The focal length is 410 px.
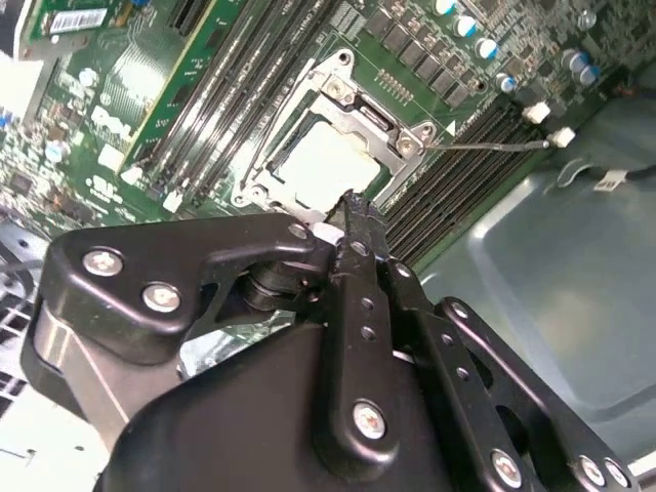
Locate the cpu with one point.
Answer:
(326,165)

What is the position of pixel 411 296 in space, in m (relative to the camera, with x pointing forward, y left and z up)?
(0.117, -0.024, -0.015)

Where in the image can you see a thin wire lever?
(482,147)

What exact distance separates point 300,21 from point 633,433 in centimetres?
20.0

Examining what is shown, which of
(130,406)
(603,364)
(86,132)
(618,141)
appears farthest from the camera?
(86,132)

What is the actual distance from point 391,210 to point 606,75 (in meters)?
0.125

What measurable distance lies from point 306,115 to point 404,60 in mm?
53

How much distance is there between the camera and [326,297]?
99mm

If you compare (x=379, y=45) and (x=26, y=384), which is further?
(x=26, y=384)

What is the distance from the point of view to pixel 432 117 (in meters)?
0.208

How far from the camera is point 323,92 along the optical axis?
0.197 meters

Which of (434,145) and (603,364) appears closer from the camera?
(603,364)

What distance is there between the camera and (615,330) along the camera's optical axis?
14.9cm

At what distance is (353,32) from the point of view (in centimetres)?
18.7

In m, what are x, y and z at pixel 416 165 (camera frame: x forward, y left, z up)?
(0.221, -0.049, 0.043)

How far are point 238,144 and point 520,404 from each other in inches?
6.83

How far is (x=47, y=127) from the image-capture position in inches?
8.19

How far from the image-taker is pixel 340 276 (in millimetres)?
103

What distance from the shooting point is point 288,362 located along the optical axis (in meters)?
0.074
